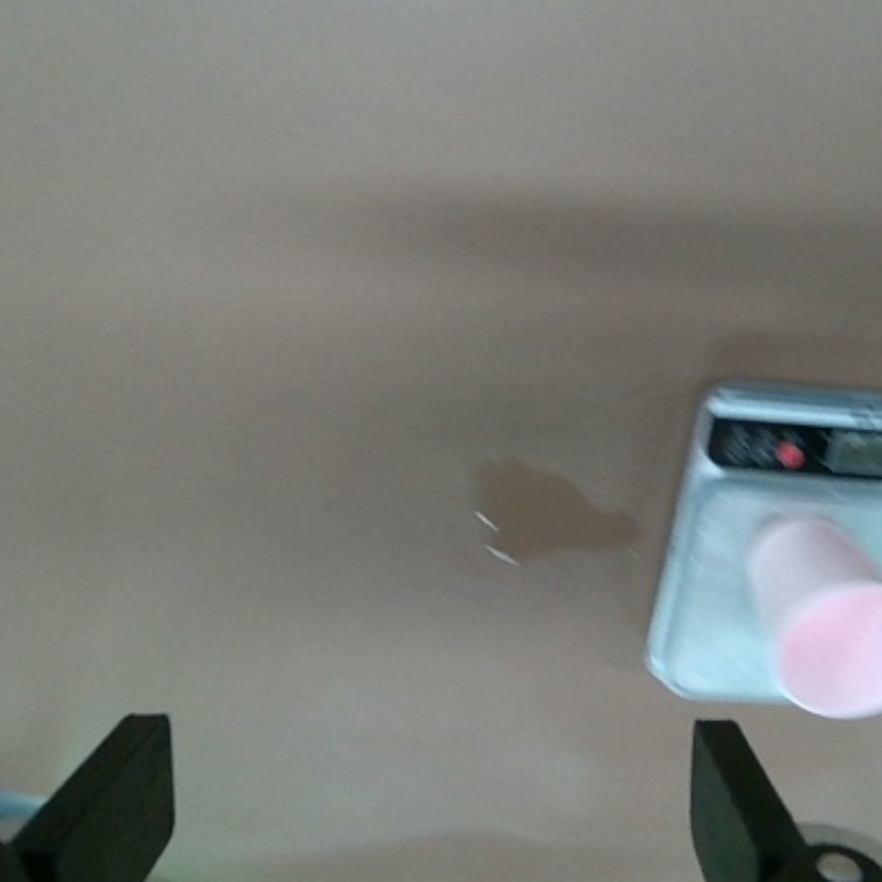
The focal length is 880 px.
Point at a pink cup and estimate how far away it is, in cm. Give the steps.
Pixel: (855, 644)
Endpoints: (777, 674), (880, 568)
Apparent size = √((880 - 777)² + (674 - 568)²) = 148 px
Physical size ≈ 7.3 cm
Depth = focal length · physical size / apparent size = 880 · 7.3 / 148 = 43.4 cm
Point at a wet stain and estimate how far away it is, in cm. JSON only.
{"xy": [537, 514], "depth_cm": 51.6}
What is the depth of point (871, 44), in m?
0.413
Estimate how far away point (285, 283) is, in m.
0.456
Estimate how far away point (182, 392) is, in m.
0.480
